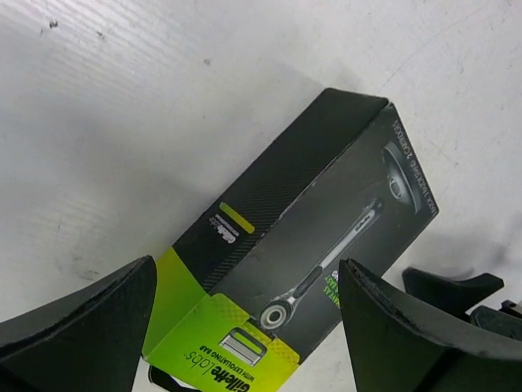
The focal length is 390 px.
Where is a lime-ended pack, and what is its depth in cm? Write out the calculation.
Position in the image: (247, 298)
Endpoints: (171, 375), (402, 125)
Size in the image = √((402 − 171)² + (375 − 125)²) = 340 px
Real size ≈ 18.0 cm
Depth = focal length × real size ÷ size in the image = 390 × 18.0 ÷ 340 = 20.6 cm
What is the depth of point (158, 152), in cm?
20.9
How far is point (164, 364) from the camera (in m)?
0.19
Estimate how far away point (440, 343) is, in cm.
7.0
